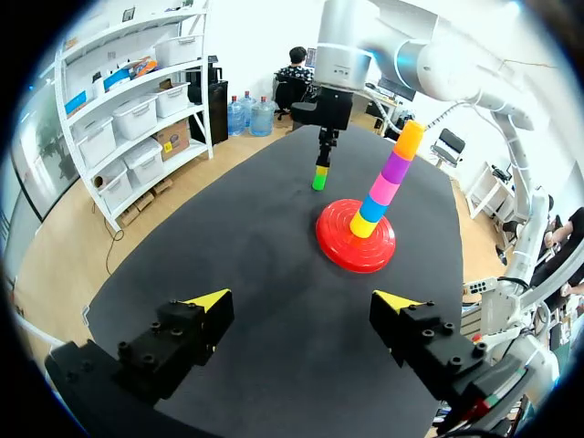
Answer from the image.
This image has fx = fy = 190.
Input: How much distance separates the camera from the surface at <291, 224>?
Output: About 15.2 in.
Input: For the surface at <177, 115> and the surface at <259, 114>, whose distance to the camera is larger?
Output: The surface at <259, 114>.
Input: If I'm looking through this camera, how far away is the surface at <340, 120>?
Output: About 12.3 in.
